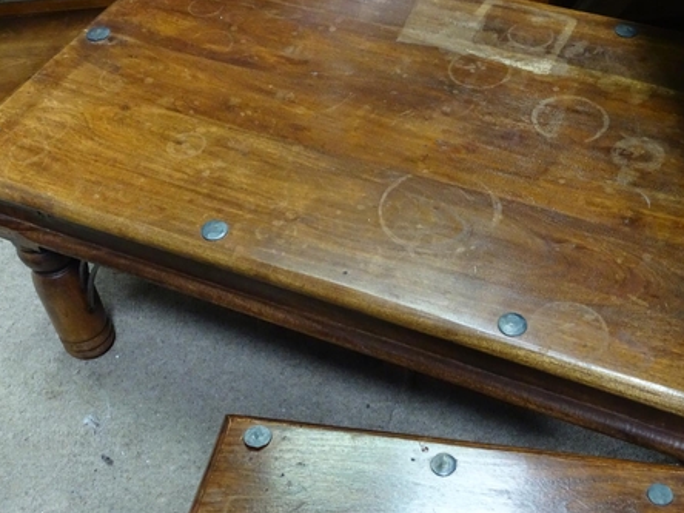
distance from camera to point (281, 247)?
Close to 1.47 m.

Along the viewing direction, how far away is the turned wooden leg at (70, 302)?
Roughly 1.81 m.

Give the depth of point (601, 296) relative to the camera.
The depth is 1.41 m.

Find the distance between point (293, 405) and the camera.
Somewhere near 1.84 m.

Give an estimate of the distance between the turned wooden leg at (70, 302) and point (601, 296).
My estimate is 0.74 m.

How far does the camera sit from point (191, 356)?
Roughly 1.90 m from the viewpoint.

